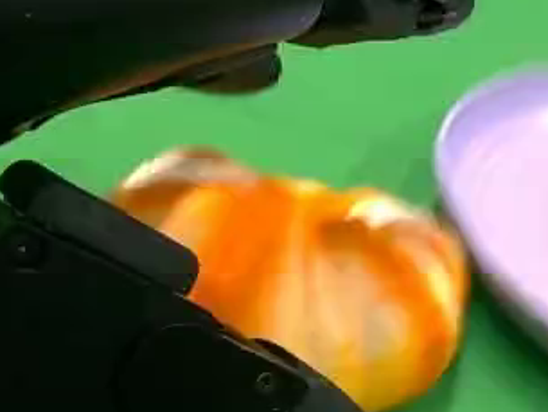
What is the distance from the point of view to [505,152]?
27.5cm

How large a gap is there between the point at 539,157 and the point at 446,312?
0.429 ft

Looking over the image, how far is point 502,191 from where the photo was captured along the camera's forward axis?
0.851 feet

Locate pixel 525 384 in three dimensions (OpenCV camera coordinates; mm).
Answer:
(72, 51, 197)

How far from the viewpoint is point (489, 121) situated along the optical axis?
0.279 meters

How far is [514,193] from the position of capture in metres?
0.261

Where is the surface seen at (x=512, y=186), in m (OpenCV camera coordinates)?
(0.091, -0.008, 0.264)

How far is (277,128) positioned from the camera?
30.4 centimetres

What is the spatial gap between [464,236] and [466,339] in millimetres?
31

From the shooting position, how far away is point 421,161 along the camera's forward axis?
11.41 inches

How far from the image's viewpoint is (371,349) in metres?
0.164

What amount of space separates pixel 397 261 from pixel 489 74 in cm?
21.7

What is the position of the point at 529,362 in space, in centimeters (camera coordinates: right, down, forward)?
(7.6, 4.7, 20.4)

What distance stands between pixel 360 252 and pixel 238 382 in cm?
8.2

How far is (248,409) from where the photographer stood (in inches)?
3.92

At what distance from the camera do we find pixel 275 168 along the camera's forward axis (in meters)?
0.279
